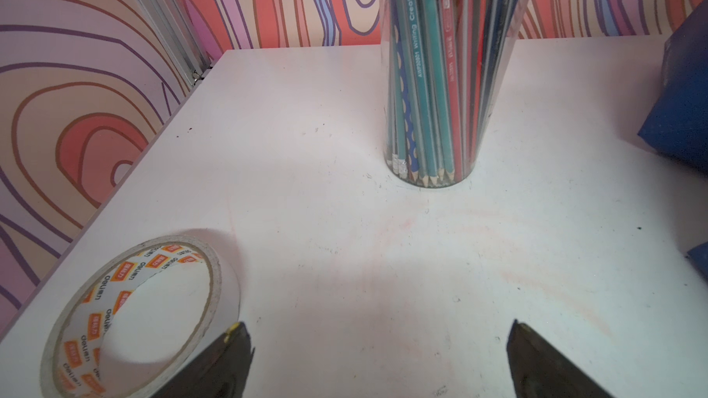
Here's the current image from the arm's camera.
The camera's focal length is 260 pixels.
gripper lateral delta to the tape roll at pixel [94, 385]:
15.1 cm left.
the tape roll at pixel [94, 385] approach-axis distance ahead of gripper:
1.9 cm.
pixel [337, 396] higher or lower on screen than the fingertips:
Lower.
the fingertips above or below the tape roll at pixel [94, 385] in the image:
Above.
